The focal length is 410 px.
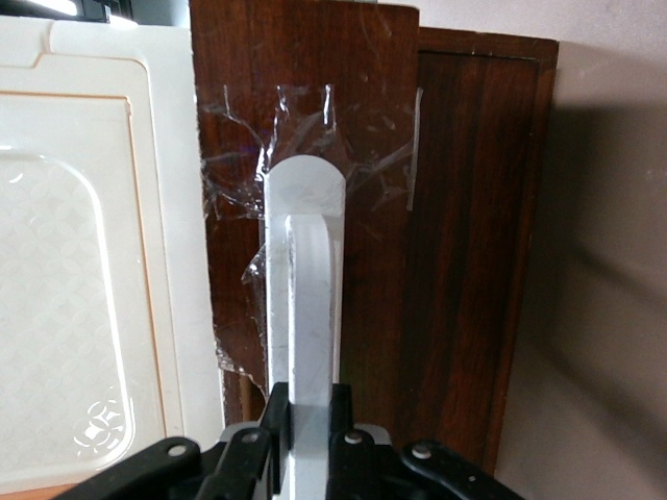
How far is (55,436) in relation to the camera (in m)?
0.27

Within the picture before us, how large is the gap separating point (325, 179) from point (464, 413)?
246 millimetres

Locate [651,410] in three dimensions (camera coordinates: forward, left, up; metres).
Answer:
(0.190, -0.149, -0.073)

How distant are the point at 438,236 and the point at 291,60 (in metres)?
0.17

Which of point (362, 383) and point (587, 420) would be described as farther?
point (587, 420)

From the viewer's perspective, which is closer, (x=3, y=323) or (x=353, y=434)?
(x=353, y=434)

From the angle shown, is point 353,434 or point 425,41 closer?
point 353,434

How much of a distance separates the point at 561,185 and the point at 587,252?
4.4cm

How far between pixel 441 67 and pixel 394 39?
0.377ft

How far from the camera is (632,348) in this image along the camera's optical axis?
199mm

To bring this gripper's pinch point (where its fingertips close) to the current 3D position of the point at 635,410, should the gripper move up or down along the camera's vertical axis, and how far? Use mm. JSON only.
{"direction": "down", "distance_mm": 24}

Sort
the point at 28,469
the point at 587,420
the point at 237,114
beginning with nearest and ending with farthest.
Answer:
the point at 237,114 → the point at 587,420 → the point at 28,469

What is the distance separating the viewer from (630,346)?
0.656ft

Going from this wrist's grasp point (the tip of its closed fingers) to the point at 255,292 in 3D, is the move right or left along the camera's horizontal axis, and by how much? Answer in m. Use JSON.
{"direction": "left", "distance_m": 0.021}

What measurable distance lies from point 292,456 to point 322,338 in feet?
0.15

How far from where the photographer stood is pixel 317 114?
149 millimetres

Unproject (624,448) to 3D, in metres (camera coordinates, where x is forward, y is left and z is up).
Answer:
(0.207, -0.148, -0.099)

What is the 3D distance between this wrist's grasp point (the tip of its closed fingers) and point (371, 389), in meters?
0.04

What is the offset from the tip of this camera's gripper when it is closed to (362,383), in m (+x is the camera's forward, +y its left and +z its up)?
(0.019, -0.024, -0.005)

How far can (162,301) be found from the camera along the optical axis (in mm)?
259

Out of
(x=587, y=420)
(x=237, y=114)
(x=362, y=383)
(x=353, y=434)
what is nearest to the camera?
(x=353, y=434)

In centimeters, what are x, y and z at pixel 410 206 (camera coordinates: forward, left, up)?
(16.3, -3.0, 2.0)

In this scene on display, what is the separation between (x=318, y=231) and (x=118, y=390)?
215 mm

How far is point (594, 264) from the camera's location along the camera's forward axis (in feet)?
0.72

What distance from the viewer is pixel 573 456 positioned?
0.797ft

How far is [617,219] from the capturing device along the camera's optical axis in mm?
203

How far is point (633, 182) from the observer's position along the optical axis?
0.19 m
